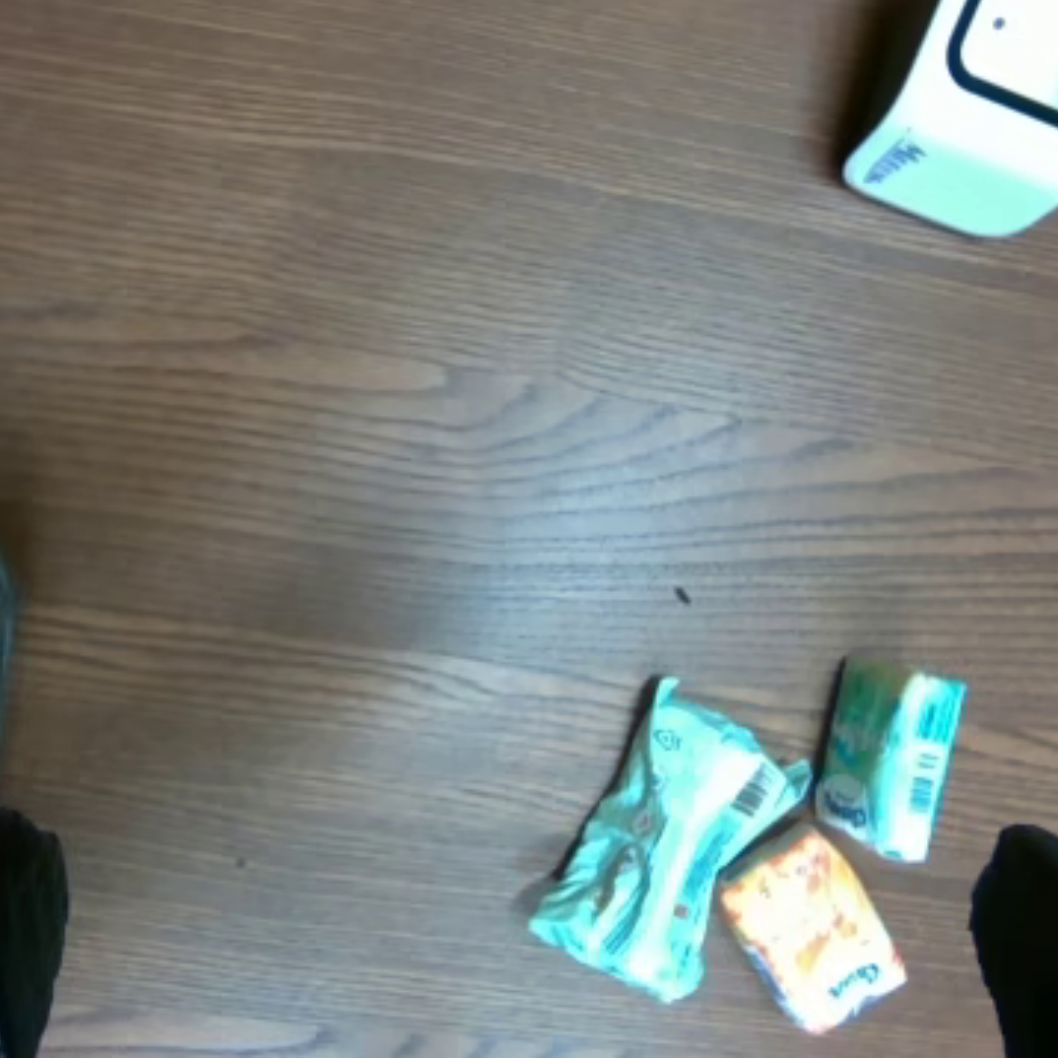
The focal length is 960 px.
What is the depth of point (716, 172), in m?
0.43
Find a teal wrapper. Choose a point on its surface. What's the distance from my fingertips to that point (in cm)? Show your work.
Where the fingertips would meet: pixel (503, 869), depth ≈ 9.5 cm
Teal wrapper: pixel (698, 796), depth ≈ 39.5 cm
Ahead = object depth - fingertip depth = 39.5 - 9.5 = 30.0 cm
Right of the fingertips ≈ 7.8 cm
Down from the fingertips ≈ 7.6 cm
Distance = √(ahead² + right² + down²) = √(30.0² + 7.8² + 7.6²) = 31.9 cm
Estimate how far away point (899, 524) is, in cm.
43.8
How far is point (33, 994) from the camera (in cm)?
9.7
